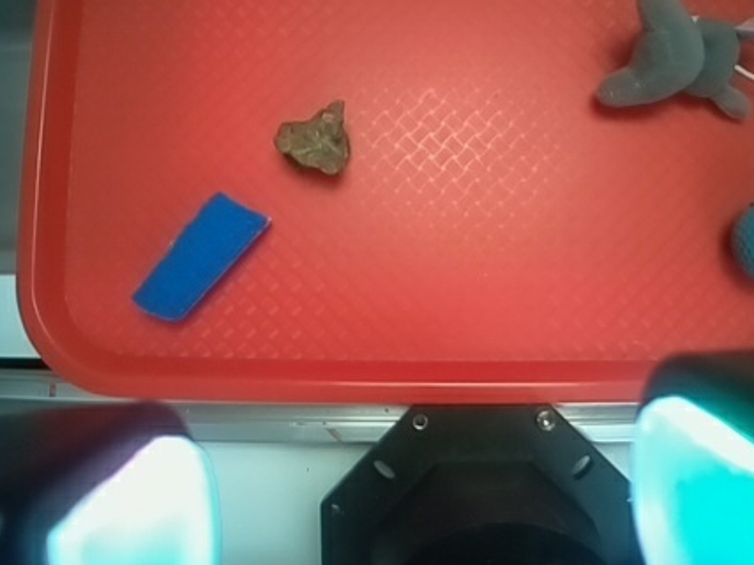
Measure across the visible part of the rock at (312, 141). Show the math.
True size ≈ 3.2 cm
Edges: (278, 148), (346, 136)
Size in the image = √((346 - 278)² + (148 - 136)²) = 69 px
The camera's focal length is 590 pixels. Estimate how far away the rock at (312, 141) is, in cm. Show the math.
Distance from the camera = focal length × true size / size in the image = 590 × 3.2 / 69 = 27.4 cm
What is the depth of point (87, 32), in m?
0.305
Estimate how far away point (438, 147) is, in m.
0.300
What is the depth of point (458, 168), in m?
0.299
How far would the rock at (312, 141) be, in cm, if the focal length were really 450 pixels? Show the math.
Distance from the camera = focal length × true size / size in the image = 450 × 3.2 / 69 = 20.9 cm
